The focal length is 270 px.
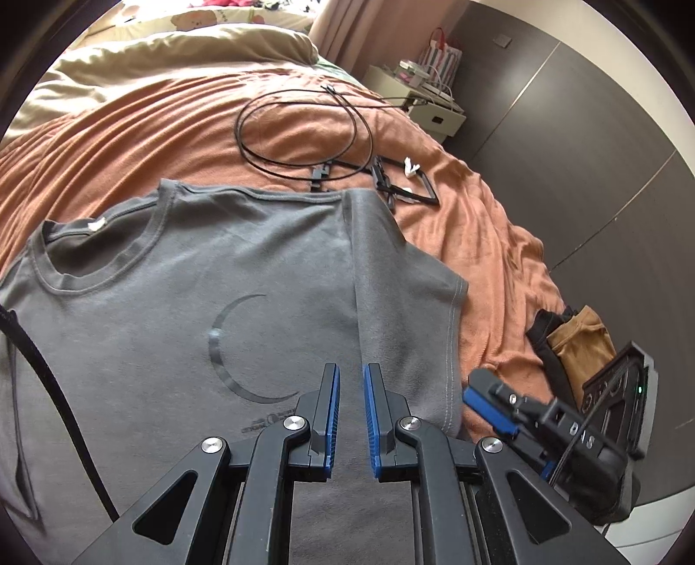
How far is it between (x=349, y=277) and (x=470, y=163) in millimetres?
1293

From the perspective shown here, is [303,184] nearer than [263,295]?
No

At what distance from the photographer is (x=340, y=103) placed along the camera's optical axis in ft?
1.194

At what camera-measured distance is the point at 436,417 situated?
187 millimetres

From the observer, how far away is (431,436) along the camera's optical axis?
71 millimetres

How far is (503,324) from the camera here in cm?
28.3

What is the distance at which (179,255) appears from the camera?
205 mm

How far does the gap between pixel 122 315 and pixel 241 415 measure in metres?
0.130

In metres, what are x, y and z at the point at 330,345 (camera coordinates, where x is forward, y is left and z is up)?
(0.212, 0.015, -0.035)

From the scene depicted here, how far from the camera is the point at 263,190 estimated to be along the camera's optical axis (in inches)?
10.54

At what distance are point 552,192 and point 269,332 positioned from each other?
1248 millimetres

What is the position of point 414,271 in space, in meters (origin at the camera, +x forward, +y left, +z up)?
(0.265, -0.066, 0.031)

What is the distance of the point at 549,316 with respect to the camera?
1.040ft

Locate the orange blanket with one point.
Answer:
(143, 126)

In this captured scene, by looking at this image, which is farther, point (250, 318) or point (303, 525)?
point (250, 318)

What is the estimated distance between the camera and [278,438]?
69 millimetres

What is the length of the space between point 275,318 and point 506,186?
4.205ft

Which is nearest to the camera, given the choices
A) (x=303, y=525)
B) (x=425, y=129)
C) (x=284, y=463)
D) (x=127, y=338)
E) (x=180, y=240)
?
(x=284, y=463)
